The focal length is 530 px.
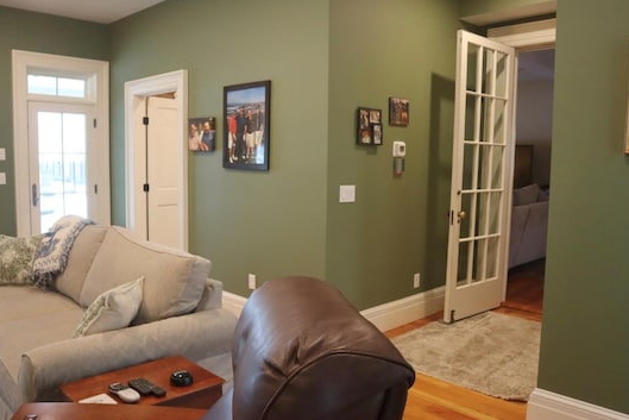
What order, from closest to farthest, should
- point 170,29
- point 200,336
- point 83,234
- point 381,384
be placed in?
point 381,384
point 200,336
point 83,234
point 170,29

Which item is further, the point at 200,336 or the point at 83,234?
the point at 83,234

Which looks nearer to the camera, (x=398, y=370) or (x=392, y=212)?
(x=398, y=370)

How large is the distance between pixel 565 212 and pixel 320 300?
1780 mm

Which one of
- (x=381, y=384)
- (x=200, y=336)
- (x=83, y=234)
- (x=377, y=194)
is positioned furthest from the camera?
(x=377, y=194)

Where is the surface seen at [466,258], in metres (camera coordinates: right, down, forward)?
(1.33, 0.43, 4.67)

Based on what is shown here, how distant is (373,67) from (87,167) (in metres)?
3.63

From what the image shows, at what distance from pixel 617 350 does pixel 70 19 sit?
5727 millimetres

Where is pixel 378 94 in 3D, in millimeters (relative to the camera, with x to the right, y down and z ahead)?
(474, -856, 3935)

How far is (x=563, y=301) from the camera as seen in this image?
2564 millimetres

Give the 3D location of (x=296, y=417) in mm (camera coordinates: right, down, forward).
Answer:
(-31, 354, 898)

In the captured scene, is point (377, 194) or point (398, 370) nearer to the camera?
point (398, 370)

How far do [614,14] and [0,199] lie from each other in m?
5.37

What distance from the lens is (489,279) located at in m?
4.70

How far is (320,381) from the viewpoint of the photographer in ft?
2.92

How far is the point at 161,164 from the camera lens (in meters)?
5.73

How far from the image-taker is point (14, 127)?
5238mm

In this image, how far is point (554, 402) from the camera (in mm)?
2603

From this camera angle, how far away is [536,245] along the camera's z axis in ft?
21.5

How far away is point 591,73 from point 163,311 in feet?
7.14

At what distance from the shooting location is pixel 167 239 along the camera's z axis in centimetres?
582

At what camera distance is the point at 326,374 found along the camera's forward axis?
891mm

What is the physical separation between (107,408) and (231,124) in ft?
9.93
